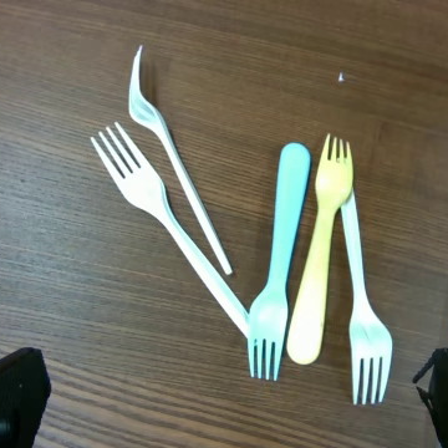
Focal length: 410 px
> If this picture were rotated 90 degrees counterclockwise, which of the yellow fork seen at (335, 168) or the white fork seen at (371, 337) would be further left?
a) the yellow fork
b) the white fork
a
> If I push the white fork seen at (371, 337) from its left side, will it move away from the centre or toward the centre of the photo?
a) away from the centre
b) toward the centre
a
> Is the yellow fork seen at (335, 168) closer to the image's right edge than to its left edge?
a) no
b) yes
b
